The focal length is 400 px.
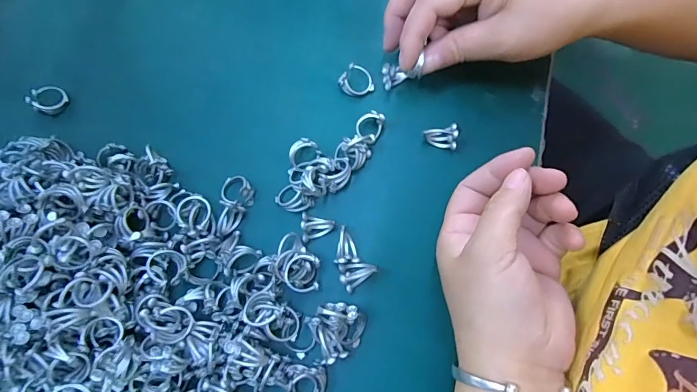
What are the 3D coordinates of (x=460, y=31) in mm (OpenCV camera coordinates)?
(70, -103, 255)

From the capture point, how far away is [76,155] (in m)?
0.286

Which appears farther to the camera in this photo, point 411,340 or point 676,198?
point 411,340

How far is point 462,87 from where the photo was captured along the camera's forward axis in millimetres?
293

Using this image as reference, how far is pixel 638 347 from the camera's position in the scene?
0.176 metres

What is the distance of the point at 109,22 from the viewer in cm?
31.9

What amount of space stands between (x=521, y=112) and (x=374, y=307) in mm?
171

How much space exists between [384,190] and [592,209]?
23.1 centimetres

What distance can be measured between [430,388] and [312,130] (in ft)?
0.629

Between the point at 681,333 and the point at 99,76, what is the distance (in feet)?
1.259

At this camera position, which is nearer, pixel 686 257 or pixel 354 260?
pixel 686 257

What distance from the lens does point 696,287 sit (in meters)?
0.172

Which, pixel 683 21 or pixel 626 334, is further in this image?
pixel 683 21

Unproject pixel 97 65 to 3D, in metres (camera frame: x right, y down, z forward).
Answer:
(-0.192, -0.100, 0.310)

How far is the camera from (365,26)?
315 millimetres

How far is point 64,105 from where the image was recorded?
11.74 inches

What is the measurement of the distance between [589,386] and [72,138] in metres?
0.350

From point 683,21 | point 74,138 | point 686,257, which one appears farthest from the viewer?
point 74,138

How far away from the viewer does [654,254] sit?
7.77 inches

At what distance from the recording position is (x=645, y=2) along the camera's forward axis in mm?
231

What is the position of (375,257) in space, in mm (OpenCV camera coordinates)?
(18, 41, 270)

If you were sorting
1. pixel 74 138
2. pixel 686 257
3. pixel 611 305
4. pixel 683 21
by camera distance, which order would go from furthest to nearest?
pixel 74 138, pixel 683 21, pixel 611 305, pixel 686 257

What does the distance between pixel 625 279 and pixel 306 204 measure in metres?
0.184
